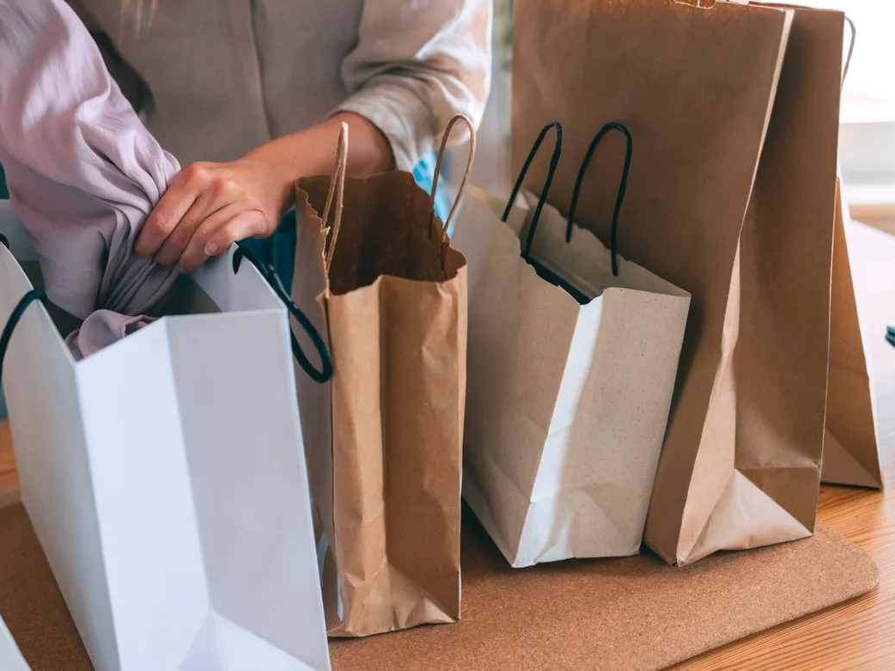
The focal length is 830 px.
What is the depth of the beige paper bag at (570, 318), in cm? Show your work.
Endpoints: (559, 123), (579, 559)
Real size ≈ 31.0 cm
Size in the image = √((579 − 559)² + (559 − 123)²) = 436 px
Depth = focal length × real size / size in the image = 830 × 31.0 / 436 = 59.0 cm
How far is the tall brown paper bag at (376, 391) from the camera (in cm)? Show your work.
Endpoints: (344, 132), (344, 638)
Real size ≈ 31.8 cm
Size in the image = 638 − 132 = 506 px
Depth = focal length × real size / size in the image = 830 × 31.8 / 506 = 52.2 cm
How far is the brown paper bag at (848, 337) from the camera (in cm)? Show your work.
Endpoints: (836, 179), (869, 487)
Real size ≈ 24.7 cm
Size in the image = √((869 − 836)² + (487 − 179)²) = 310 px
Depth = focal length × real size / size in the image = 830 × 24.7 / 310 = 66.1 cm
